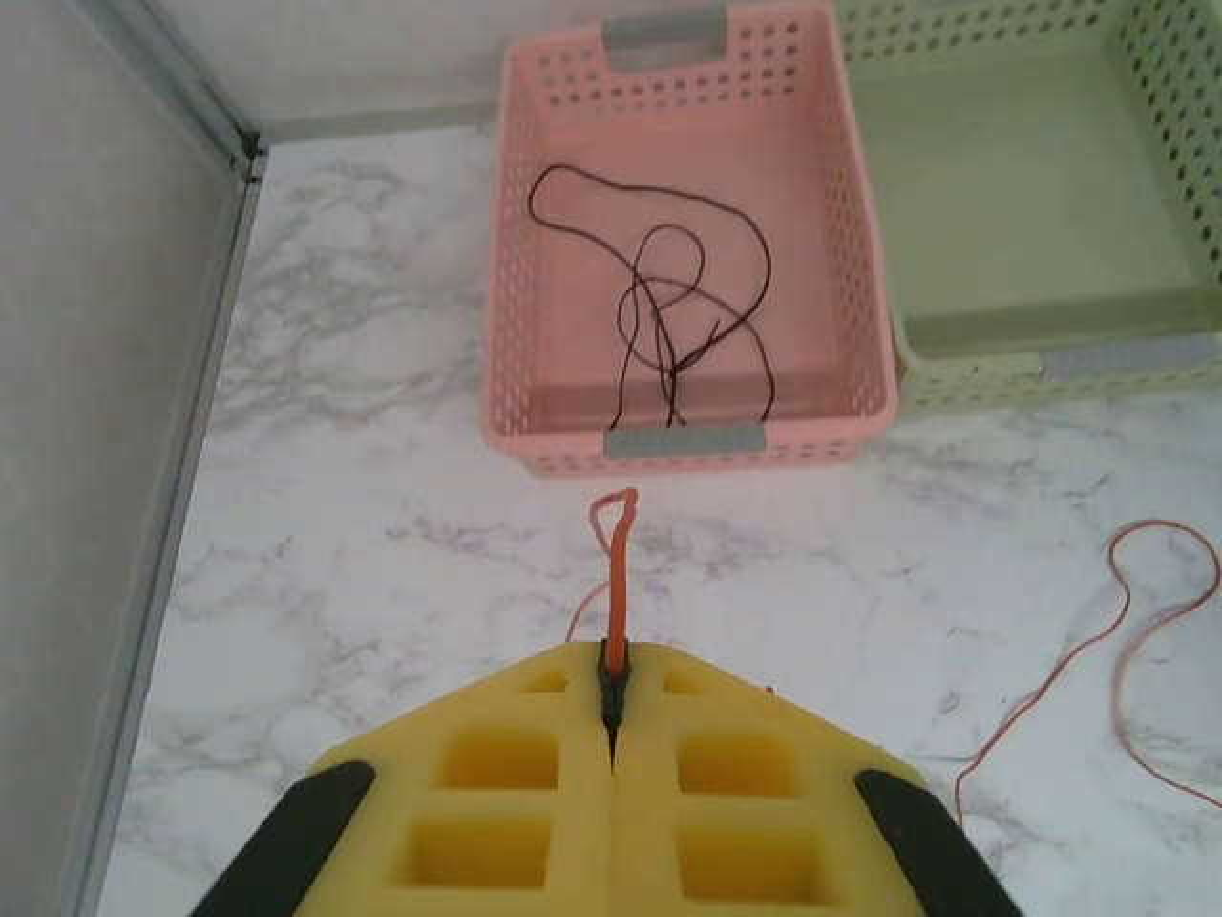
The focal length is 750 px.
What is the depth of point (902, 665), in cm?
39.4
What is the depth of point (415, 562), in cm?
45.4
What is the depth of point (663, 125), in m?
0.532
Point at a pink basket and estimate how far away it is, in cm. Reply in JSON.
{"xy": [669, 440], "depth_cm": 37.0}
